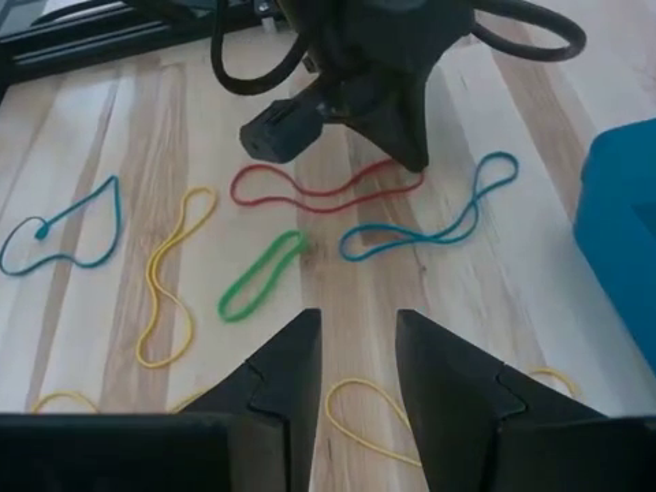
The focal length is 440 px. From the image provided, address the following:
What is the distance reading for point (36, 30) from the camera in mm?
493

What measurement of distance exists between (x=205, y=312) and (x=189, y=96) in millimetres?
230

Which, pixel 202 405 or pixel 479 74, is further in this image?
pixel 479 74

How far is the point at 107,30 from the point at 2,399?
396 millimetres

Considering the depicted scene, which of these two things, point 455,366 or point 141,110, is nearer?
point 455,366

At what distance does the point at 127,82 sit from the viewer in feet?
1.467

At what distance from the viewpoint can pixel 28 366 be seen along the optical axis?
293mm

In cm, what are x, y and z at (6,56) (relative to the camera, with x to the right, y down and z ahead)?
(-35.3, -20.8, 47.3)

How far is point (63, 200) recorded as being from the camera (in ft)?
1.221

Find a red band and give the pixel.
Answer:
[316,193]

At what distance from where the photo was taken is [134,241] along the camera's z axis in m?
0.335

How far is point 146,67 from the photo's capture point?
45.6 cm

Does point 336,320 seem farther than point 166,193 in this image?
No

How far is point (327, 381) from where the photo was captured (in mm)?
255

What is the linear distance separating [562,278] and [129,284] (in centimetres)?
28.7

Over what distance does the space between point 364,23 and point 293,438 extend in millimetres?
222

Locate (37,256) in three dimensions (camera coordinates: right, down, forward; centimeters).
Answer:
(-23.1, 0.8, 34.4)

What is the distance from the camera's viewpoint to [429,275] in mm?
279
